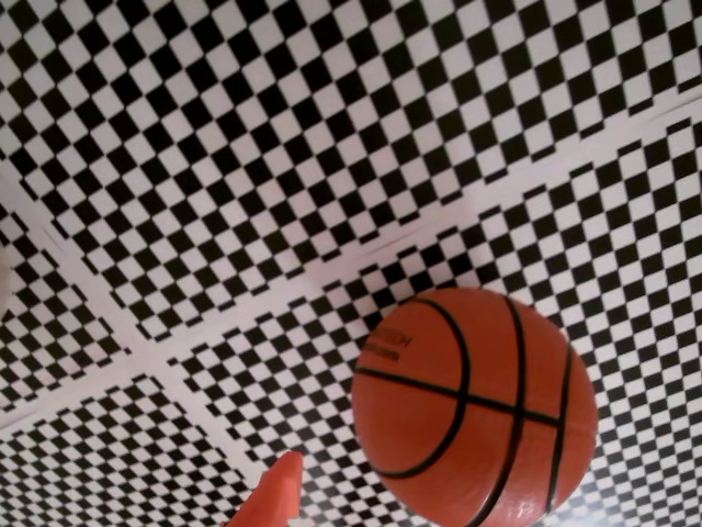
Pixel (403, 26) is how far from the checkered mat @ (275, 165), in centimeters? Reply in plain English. The distance from the checkered mat @ (275, 165) to pixel (403, 26) is 4.8 centimetres.
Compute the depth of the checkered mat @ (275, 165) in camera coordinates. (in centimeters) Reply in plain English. In this image, the depth of the checkered mat @ (275, 165) is roughly 10.9 centimetres.
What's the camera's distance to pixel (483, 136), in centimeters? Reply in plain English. The camera sees pixel (483, 136) at a depth of 10.6 centimetres.
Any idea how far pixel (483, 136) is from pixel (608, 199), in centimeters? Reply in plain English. From pixel (483, 136) to pixel (608, 199) it is 4.4 centimetres.
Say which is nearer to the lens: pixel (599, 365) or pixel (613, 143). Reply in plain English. The nearer to the camera, of pixel (599, 365) and pixel (613, 143), is pixel (613, 143).
